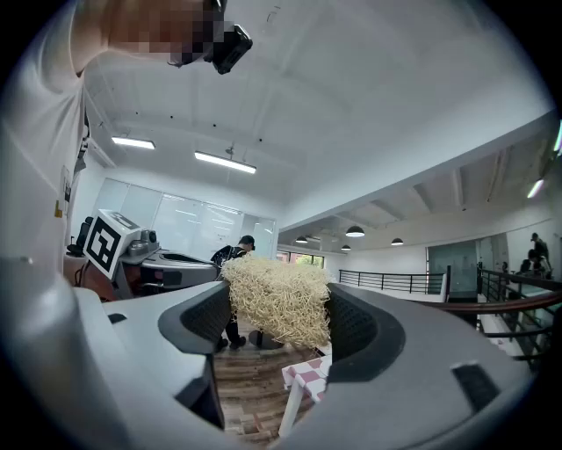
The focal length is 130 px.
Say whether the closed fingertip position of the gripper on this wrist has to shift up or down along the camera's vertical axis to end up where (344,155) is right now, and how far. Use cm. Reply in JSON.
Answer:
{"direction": "up", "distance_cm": 116.5}

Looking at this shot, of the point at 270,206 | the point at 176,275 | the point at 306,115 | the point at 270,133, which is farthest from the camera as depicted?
the point at 270,206

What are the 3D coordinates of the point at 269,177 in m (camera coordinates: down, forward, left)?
(-1.316, 3.793, 0.270)

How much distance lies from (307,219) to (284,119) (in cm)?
209.0

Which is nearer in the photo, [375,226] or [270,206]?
[270,206]

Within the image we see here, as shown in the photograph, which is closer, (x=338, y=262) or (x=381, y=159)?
(x=381, y=159)

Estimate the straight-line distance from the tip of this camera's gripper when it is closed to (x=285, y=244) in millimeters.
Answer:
6843

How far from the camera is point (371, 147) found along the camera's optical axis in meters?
1.467

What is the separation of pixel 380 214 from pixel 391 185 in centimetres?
496.0

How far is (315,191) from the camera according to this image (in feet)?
8.555

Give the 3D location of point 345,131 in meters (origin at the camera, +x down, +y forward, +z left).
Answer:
(-1.618, 1.963, -1.203)

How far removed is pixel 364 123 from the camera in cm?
155.4

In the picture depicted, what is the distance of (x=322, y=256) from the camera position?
7671 millimetres

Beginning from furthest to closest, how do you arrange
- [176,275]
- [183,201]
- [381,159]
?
[183,201], [381,159], [176,275]

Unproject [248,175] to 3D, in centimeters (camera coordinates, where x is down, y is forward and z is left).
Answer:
(-136.9, 375.3, 86.5)

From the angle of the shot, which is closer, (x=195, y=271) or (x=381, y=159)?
(x=195, y=271)

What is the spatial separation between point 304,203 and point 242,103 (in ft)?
7.920

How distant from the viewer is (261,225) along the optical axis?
3.875 m

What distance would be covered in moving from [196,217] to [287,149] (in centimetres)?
286.0

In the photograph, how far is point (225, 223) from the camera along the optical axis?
3363mm

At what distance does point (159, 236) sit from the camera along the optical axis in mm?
2674

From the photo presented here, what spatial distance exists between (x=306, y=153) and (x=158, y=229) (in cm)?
417.4

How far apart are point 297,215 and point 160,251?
3068 mm

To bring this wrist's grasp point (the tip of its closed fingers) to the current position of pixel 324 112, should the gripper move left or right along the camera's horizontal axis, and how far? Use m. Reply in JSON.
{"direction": "right", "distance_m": 0.852}

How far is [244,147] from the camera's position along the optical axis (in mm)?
2855

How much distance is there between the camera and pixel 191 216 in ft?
10.074

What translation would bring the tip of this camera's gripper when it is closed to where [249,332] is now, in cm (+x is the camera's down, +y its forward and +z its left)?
(179.5, 170.7, 46.7)
